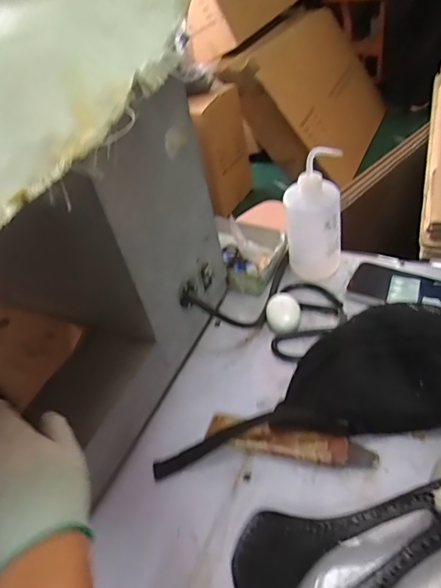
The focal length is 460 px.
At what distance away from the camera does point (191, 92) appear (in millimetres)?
2072

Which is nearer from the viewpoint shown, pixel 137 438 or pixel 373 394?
pixel 373 394

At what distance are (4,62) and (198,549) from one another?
440mm

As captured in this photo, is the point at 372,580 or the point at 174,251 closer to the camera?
the point at 372,580

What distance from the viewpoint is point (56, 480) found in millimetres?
364

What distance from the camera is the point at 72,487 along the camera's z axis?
365mm

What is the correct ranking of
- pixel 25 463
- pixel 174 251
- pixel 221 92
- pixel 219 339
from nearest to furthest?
pixel 25 463 → pixel 174 251 → pixel 219 339 → pixel 221 92

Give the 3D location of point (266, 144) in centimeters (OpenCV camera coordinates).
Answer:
(22.8, -73.1, 223.2)

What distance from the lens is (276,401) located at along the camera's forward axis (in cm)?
55.8

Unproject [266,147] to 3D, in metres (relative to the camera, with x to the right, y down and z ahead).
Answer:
(0.230, -0.721, 2.250)

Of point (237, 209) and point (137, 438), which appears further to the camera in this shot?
point (237, 209)

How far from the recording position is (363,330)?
50.7 centimetres

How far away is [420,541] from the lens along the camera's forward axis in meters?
0.381

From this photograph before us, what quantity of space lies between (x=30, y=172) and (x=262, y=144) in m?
2.119

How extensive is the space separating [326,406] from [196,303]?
0.205 metres

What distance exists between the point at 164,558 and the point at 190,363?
0.799 ft

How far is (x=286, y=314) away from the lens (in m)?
0.643

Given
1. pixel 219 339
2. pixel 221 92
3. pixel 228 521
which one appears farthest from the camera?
pixel 221 92

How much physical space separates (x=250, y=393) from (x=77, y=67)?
0.413 m

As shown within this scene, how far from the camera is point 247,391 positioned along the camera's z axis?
1.900 ft

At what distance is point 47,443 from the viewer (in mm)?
382

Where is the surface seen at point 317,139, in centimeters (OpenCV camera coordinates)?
(45.3, -72.2, 212.3)

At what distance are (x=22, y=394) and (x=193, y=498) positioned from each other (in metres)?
0.225
